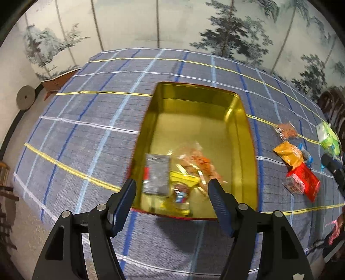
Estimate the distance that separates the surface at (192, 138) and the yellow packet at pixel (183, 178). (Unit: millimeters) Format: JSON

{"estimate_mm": 83}

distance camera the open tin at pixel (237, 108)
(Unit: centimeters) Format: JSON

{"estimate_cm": 24.6}

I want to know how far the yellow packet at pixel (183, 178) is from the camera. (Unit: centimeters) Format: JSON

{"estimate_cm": 18.5}

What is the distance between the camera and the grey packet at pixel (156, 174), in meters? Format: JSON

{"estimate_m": 0.179}

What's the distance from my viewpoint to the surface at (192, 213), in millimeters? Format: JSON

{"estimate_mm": 178}

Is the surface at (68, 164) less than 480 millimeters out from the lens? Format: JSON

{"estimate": true}

